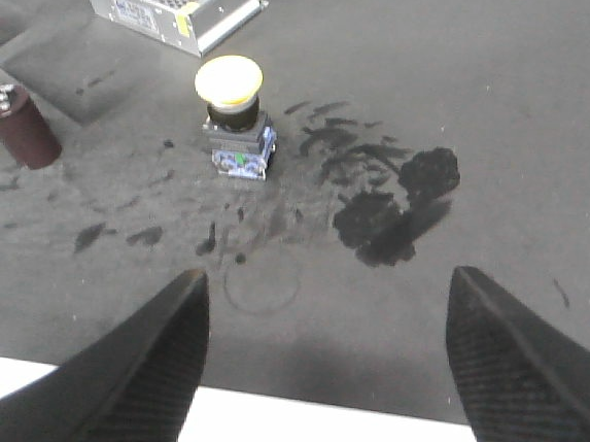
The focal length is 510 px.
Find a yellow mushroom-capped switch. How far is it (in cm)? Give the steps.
Position in the image: (230, 80)
Opposite edges: (195, 89), (261, 72)
Size in the image = sqrt((261 - 195)^2 + (89 - 72)^2) = 68 px
Physical size ≈ 3.9 cm
Depth = focal length * physical size / size in the image = 510 * 3.9 / 68 = 29.2 cm
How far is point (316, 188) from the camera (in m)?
0.336
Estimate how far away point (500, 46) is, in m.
0.430
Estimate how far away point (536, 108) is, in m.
0.381
